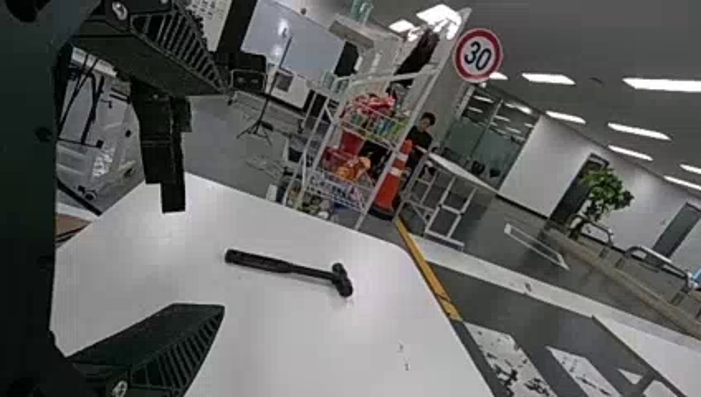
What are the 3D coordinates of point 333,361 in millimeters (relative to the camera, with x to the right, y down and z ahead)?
(-28, 203, 441)

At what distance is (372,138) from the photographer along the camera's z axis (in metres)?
1.37

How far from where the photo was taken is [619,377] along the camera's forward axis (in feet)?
8.28

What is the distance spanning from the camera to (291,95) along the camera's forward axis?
21.275ft

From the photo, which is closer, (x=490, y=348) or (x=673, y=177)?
(x=490, y=348)

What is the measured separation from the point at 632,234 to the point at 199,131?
7613mm

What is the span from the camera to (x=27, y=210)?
0.08 metres

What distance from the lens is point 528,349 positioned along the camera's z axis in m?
2.32

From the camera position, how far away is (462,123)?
6315 millimetres

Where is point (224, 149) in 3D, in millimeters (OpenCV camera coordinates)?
(-1298, -464, 3522)

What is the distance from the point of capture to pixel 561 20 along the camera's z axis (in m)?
4.03

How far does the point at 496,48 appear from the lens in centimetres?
307.8

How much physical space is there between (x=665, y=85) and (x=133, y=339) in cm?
568.6

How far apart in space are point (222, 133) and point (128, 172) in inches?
71.45

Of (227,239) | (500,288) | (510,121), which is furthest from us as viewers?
(510,121)

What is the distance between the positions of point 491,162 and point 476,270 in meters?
3.55

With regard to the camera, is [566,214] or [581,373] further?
[566,214]

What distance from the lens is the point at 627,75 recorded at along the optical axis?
4.55 m

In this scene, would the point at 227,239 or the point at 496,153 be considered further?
the point at 496,153

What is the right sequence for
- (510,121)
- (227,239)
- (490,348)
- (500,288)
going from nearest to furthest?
(227,239)
(490,348)
(500,288)
(510,121)

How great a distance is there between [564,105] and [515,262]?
3.77 m

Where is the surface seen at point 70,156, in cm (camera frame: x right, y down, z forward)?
(-140.8, -20.0, 175.3)

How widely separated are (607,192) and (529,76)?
2490mm
